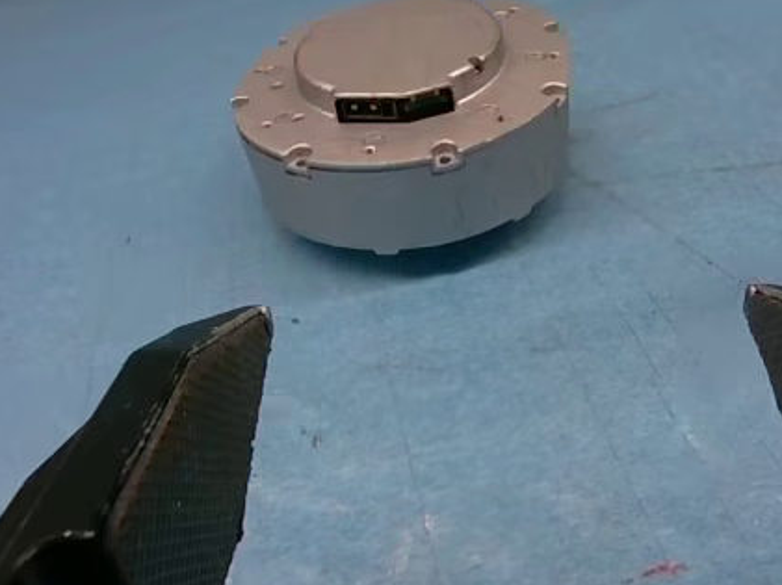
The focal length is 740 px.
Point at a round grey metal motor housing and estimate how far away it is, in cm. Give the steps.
Position in the image: (400, 123)
Edges: (251, 165), (567, 81)
Size in the image = √((567 - 251)² + (165 - 81)²) = 327 px
Actual size ≈ 8.8 cm
Distance = focal length · actual size / size in the image = 740 · 8.8 / 327 = 19.9 cm
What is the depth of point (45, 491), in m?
0.06
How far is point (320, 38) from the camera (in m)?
0.21
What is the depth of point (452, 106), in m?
0.19
